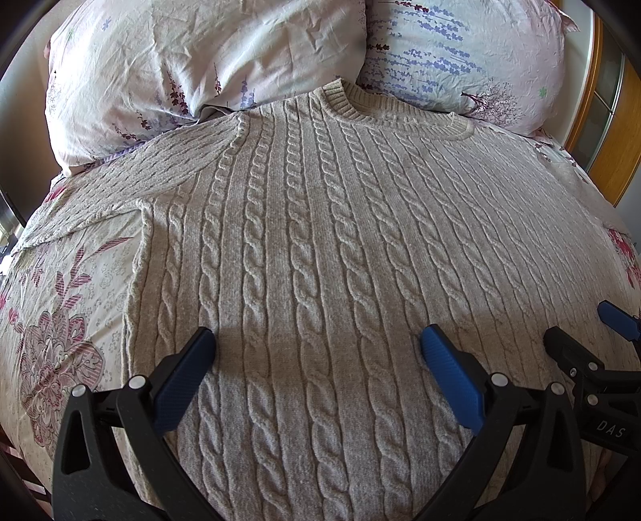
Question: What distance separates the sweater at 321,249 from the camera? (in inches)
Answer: ~4.7 inches

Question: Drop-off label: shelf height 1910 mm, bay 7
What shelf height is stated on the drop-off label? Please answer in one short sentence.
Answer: The stated shelf height is 1910 mm.

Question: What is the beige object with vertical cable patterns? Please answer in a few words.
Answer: A cable-knit sweater

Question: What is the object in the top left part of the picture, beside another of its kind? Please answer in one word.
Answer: Pillow

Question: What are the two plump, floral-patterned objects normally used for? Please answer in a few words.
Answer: Resting the head

